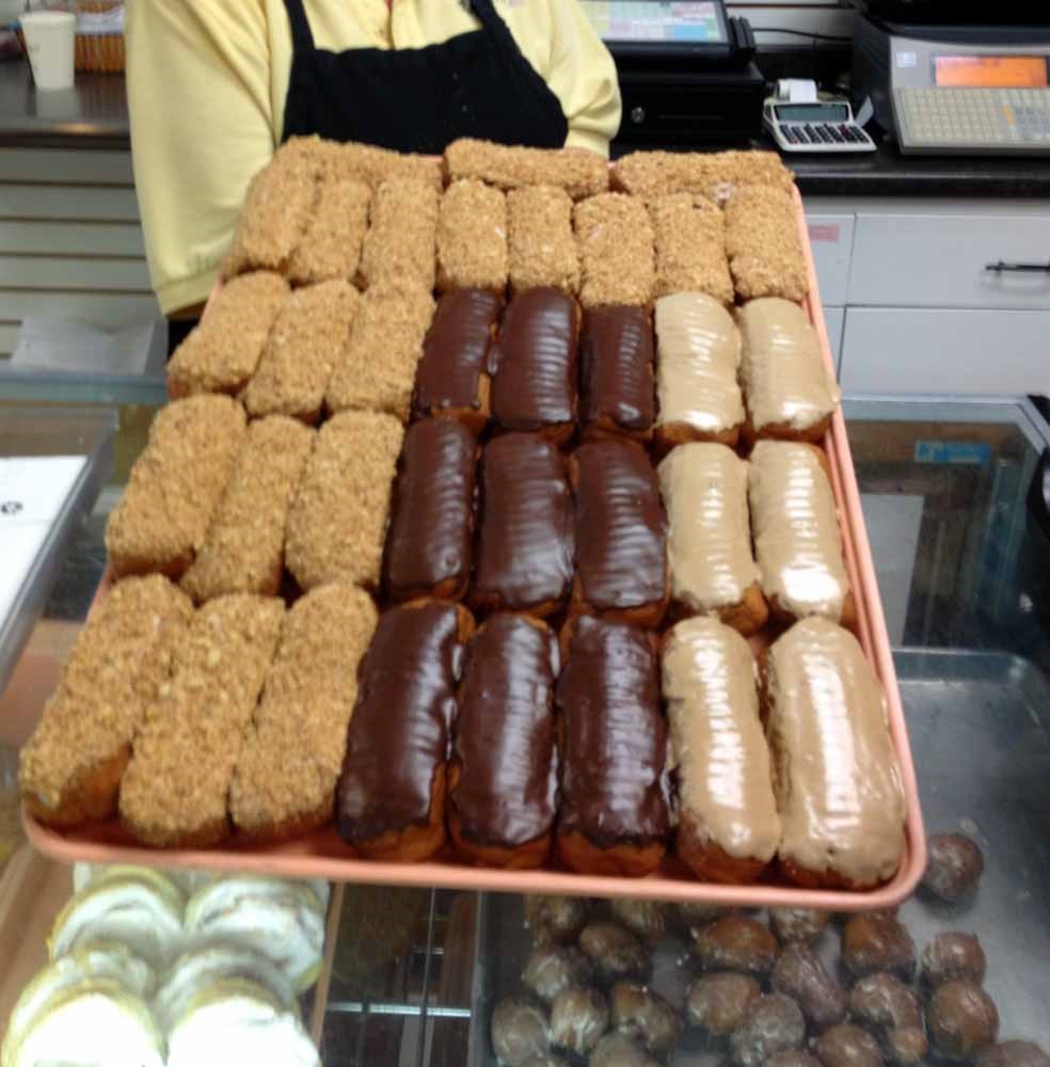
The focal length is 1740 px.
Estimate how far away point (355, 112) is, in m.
1.500
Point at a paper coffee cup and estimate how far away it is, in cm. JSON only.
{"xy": [50, 46], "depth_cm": 193.9}
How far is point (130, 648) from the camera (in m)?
0.938
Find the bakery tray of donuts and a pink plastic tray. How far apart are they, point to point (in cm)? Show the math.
Bakery tray of donuts: pixel (499, 555), depth: about 100.7 cm
Pink plastic tray: pixel (567, 882), depth: about 85.7 cm
Offset across the image: about 16.3 cm
Depth offset = 100.7 - 85.7 = 15.0 cm
Straight-line distance = sqrt(offset across the image^2 + depth offset^2) = sqrt(16.3^2 + 15.0^2) = 22.2 cm
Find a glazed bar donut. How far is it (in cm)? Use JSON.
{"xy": [832, 760], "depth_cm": 89.2}
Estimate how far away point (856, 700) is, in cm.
91.7
